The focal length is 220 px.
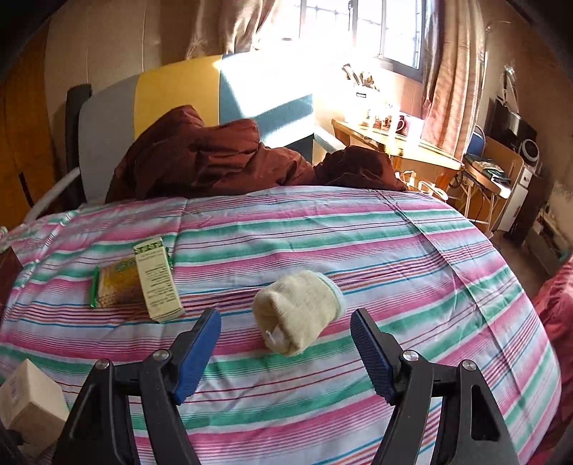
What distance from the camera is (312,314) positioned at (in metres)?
0.160

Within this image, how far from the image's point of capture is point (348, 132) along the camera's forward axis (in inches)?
33.49

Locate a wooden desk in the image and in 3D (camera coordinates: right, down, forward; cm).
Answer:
(401, 142), at (48.3, -45.4, 74.6)

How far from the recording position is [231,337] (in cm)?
17.7

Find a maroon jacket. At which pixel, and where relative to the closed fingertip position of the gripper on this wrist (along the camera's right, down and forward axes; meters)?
[200,161], offset (-0.128, -0.172, 0.164)

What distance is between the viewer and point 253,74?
65.1 centimetres

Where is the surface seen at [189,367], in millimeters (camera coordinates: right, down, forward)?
(-37, 45, 71)

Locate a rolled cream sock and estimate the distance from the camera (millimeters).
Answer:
(300,309), 158 millimeters

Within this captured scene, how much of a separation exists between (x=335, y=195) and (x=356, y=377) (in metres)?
0.297

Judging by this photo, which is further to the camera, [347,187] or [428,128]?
[428,128]

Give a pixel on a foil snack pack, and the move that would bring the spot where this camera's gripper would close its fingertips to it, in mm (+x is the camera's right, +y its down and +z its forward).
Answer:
[116,285], offset (-181, 0, 52)

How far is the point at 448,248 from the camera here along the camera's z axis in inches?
11.13

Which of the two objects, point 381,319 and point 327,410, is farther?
point 381,319

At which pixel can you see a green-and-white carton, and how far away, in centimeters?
(157,282), 16.7 centimeters

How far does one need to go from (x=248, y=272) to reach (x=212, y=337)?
0.443 feet

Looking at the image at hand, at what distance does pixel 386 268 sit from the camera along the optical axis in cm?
24.7

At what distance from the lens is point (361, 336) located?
100mm

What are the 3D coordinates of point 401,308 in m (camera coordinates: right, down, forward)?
(0.122, 0.060, 0.204)

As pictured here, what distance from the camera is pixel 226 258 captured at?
0.248 meters

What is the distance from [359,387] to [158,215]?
34.3 centimetres

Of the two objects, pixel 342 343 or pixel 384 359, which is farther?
pixel 342 343

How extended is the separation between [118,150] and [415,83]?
164.4 centimetres
